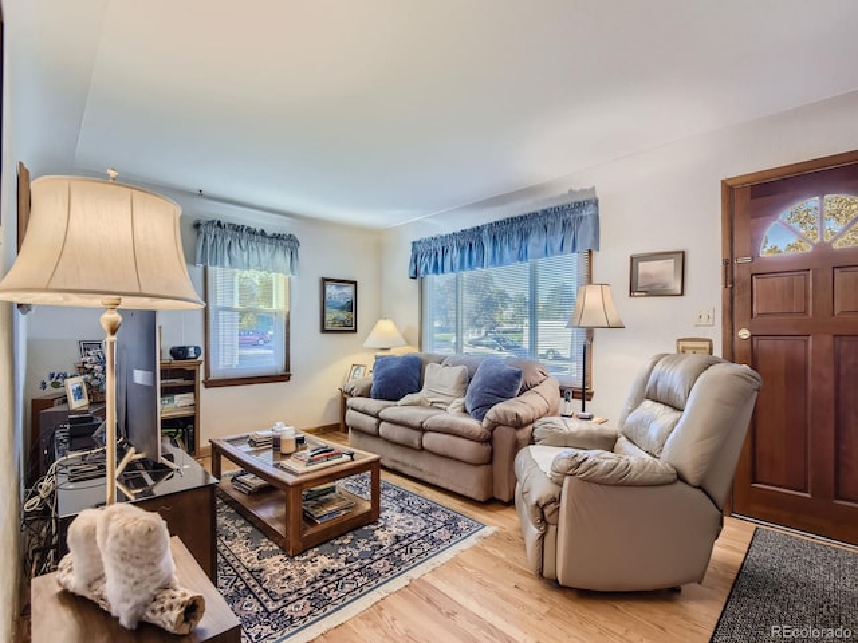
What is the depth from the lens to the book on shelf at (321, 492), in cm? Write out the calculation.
Edge pixels: (302, 495), (336, 486)
Actual size across the view: about 21.2 cm
Apparent size = sqrt((336 - 302)^2 + (495 - 486)^2) = 35 px
Focal length: about 420 px
Distance = focal length * actual size / apparent size = 420 * 21.2 / 35 = 254.4 cm
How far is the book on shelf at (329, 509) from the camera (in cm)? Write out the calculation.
Edge pixels: (303, 515), (354, 499)
Actual size across the view: about 30.6 cm
Apparent size = sqrt((354 - 303)^2 + (515 - 499)^2) = 53 px
Distance = focal length * actual size / apparent size = 420 * 30.6 / 53 = 242.5 cm
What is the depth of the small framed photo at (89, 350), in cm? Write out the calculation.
Edge pixels: (78, 350), (104, 350)
Actual size across the view: about 19.7 cm
Apparent size = 104 - 78 = 26 px
Distance = focal length * actual size / apparent size = 420 * 19.7 / 26 = 318.2 cm
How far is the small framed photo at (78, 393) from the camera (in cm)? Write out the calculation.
Edge pixels: (73, 376), (80, 410)
Actual size across the view: about 20.8 cm
Apparent size = sqrt((80 - 73)^2 + (410 - 376)^2) = 35 px
Distance = focal length * actual size / apparent size = 420 * 20.8 / 35 = 249.6 cm
